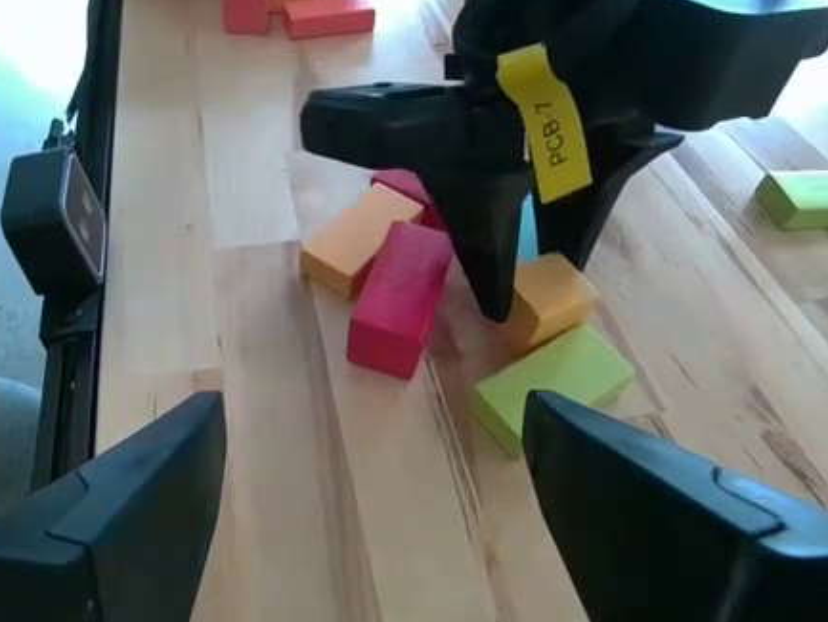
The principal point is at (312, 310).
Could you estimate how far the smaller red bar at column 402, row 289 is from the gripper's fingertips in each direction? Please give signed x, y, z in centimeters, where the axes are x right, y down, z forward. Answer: (2.1, -2.6, 14.3)
